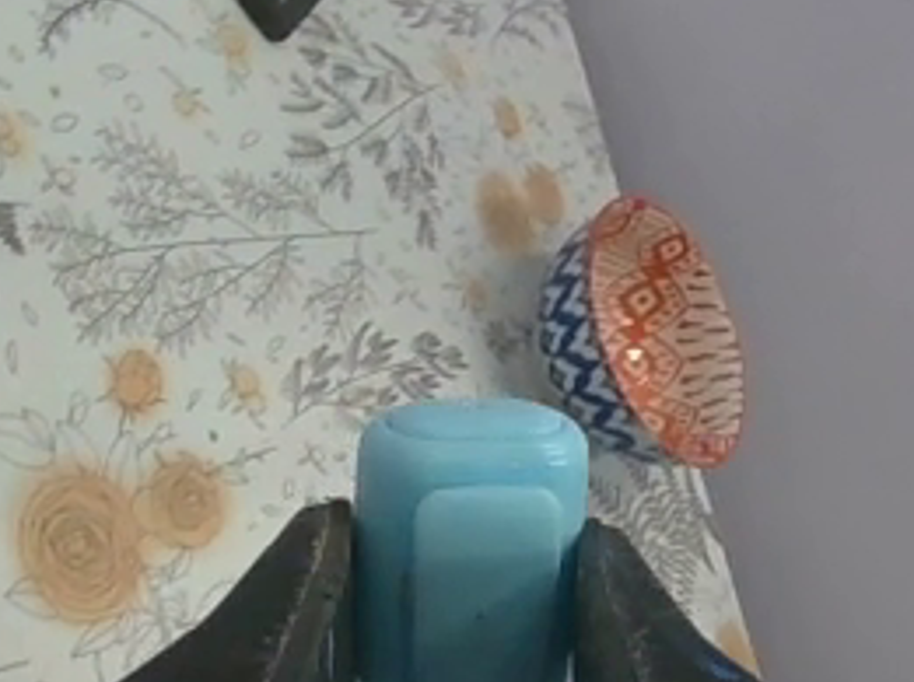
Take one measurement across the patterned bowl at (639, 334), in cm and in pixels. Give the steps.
Physical size ≈ 10.8 cm
Opposite edges: (592, 226), (687, 463)
Size in pixels = √((687 − 592)² + (463 − 226)²) = 255 px
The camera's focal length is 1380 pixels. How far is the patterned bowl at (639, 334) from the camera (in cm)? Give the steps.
Distance from the camera = focal length × physical size / size in pixels = 1380 × 10.8 / 255 = 58.4 cm
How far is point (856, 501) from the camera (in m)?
0.68
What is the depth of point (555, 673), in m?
0.14
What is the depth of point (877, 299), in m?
0.67
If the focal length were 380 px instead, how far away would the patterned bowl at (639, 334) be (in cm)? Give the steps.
Distance from the camera = focal length × physical size / size in pixels = 380 × 10.8 / 255 = 16.1 cm
